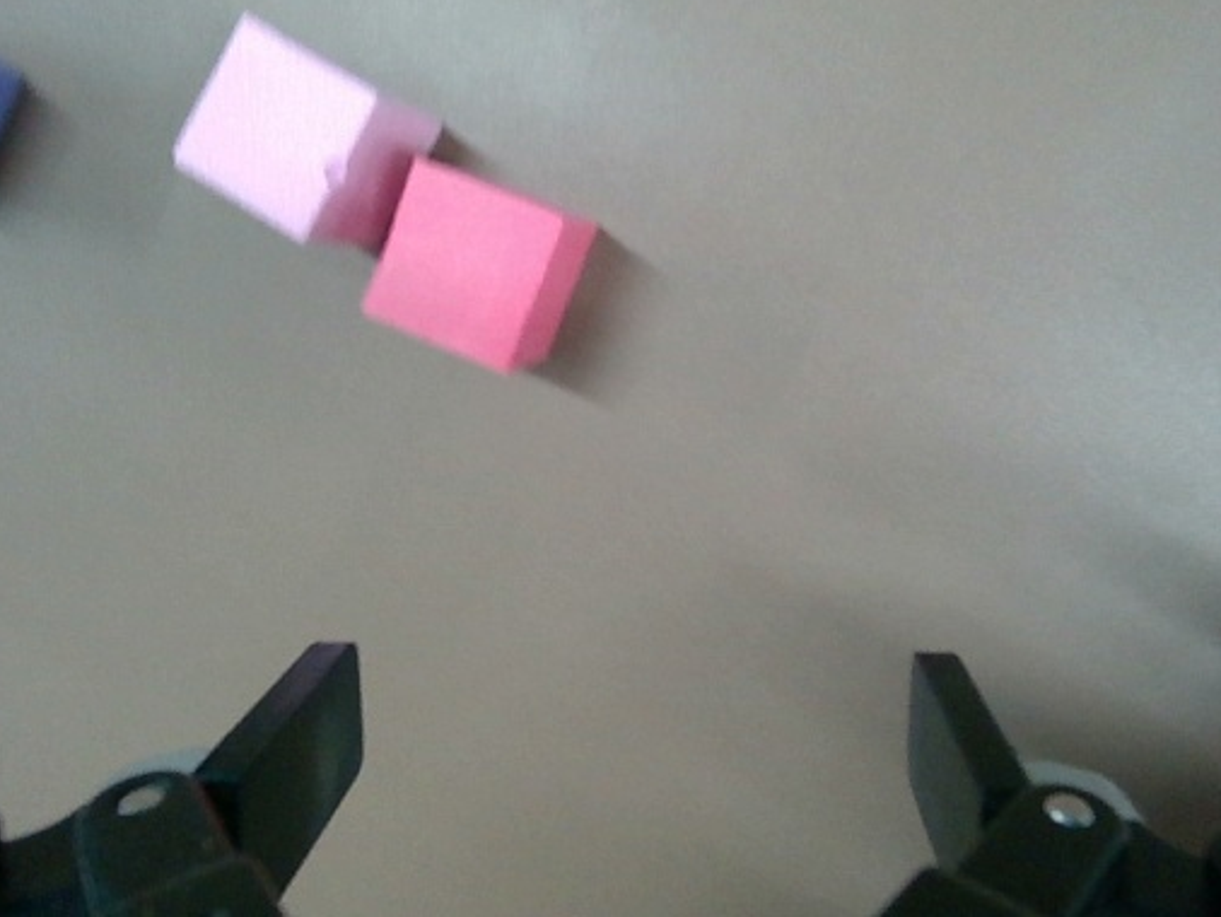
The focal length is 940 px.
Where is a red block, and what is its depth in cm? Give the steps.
Location: (478, 264)
Opposite edges: (447, 350), (509, 190)
Size in the image = √((509 - 447)² + (350 - 190)²) = 172 px
True size ≈ 6.2 cm
Distance = focal length · true size / size in the image = 940 · 6.2 / 172 = 33.9 cm
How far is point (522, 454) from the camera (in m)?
0.40
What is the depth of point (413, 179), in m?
0.34
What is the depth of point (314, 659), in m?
0.14
